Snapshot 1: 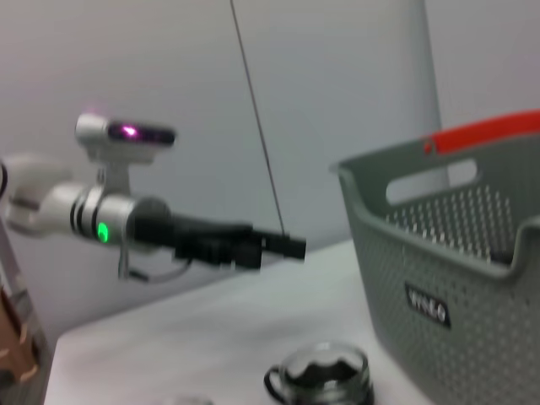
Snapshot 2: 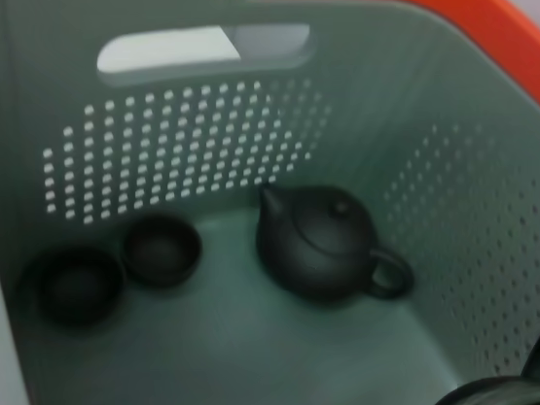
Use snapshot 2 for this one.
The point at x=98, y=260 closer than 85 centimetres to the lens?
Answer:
Yes.
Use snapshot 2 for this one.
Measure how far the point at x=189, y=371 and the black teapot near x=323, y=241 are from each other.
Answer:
Just about 10.9 centimetres.
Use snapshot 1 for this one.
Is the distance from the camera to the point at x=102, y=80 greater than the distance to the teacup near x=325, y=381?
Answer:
Yes.
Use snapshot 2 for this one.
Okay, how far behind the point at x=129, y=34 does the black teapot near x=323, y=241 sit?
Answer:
It's 8.7 centimetres deeper.
